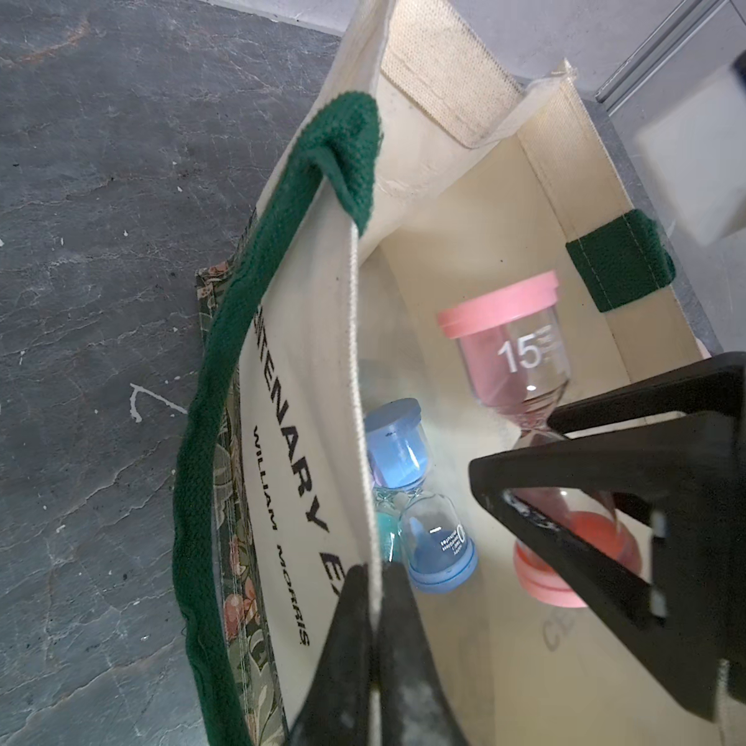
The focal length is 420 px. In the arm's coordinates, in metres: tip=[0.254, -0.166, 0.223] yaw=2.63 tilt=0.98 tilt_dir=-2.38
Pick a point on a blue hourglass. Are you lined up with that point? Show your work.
Blue hourglass: at (432, 536)
Spot straight below the gripper: (243, 583)
Offset right in the image: about 0.101 m
Offset up in the image: about 0.025 m
Image right, in the arm's axes = (cos(yaw), sin(yaw)) = (cos(2.63), sin(2.63)) = (-0.872, 0.490)
Image up, in the arm's axes = (-sin(yaw), cos(yaw)) = (-0.490, -0.872)
Move = offset right * image right + offset up * image up = 0.101 * (-0.872, 0.490) + 0.025 * (-0.490, -0.872) = (-0.100, 0.028) m
Goal = tip + move = (0.254, -0.166) + (-0.100, 0.028) = (0.154, -0.138) m
Distance to move = sqrt((-0.100)^2 + 0.028^2) = 0.104 m
Lined up (within 0.02 m)? 0.104 >= 0.02, so no
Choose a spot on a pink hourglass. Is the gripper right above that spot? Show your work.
Pink hourglass: at (516, 342)
Spot straight below the gripper: (243, 583)
Offset right in the image: about 0.053 m
Offset up in the image: about 0.072 m
Image right, in the arm's axes = (cos(yaw), sin(yaw)) = (cos(2.63), sin(2.63)) = (-0.872, 0.490)
Image up, in the arm's axes = (-sin(yaw), cos(yaw)) = (-0.490, -0.872)
Move = offset right * image right + offset up * image up = 0.053 * (-0.872, 0.490) + 0.072 * (-0.490, -0.872) = (-0.081, -0.037) m
Goal = tip + move = (0.254, -0.166) + (-0.081, -0.037) = (0.173, -0.203) m
Distance to move = sqrt((-0.081)^2 + (-0.037)^2) = 0.089 m
Lined up (within 0.02 m)? 0.089 >= 0.02, so no
